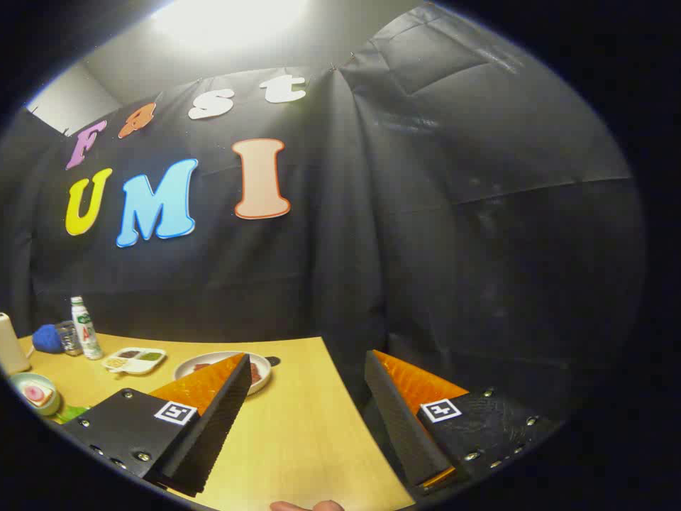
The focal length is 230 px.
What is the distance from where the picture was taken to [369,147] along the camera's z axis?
2.127ft

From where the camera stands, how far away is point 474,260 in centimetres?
47.4

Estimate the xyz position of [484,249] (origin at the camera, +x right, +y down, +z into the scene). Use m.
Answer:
(0.334, -0.019, 0.461)

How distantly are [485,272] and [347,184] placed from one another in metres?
0.457

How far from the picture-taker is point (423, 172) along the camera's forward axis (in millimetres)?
567

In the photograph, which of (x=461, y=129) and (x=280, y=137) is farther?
(x=280, y=137)

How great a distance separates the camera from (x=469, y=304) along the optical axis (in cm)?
47.0

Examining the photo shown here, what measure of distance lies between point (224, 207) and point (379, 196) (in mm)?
456

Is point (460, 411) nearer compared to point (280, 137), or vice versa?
point (460, 411)

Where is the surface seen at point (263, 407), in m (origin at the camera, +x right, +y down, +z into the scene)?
(-0.106, 0.261, 0.264)

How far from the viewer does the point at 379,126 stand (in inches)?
25.15

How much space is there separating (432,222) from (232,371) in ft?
1.818

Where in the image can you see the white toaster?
(2,342)

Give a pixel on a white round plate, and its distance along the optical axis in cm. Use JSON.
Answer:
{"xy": [263, 370], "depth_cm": 36.1}

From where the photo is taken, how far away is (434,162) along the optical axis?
0.548 metres

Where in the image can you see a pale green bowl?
(33, 392)

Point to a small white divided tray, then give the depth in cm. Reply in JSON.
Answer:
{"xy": [134, 360], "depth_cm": 32.9}

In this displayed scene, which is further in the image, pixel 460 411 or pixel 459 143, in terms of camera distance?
pixel 459 143

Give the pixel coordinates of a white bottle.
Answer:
[85, 328]

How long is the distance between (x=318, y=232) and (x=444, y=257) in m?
0.354

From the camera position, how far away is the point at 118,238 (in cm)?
53.9

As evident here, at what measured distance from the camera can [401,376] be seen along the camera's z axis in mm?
106

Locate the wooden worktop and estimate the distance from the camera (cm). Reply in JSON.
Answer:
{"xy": [299, 433], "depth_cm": 20.4}
